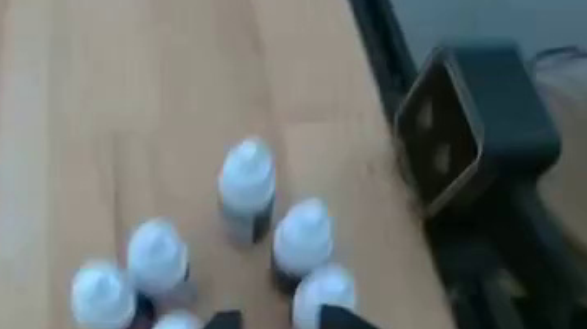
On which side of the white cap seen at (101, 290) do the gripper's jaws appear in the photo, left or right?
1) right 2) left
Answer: 1
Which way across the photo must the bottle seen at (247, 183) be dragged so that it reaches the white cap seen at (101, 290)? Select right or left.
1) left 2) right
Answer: 1
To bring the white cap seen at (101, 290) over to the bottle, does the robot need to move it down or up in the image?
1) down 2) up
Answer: 2
